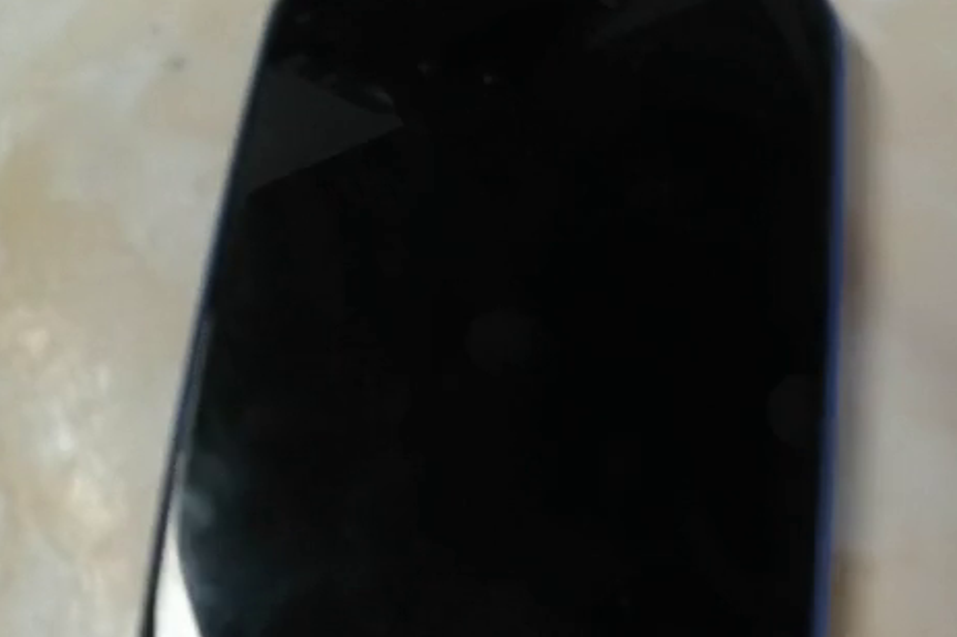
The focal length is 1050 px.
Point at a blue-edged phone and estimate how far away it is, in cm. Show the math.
Location: (505, 416)
Edge pixels: (181, 403), (838, 421)
Size in pixels = sqrt((838 - 181)^2 + (421 - 403)^2) = 657 px
Real size: about 7.2 cm
Depth = focal length * real size / size in pixels = 1050 * 7.2 / 657 = 11.5 cm
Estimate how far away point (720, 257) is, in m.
0.115
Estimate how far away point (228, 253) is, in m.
0.117
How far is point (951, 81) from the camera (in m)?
0.131
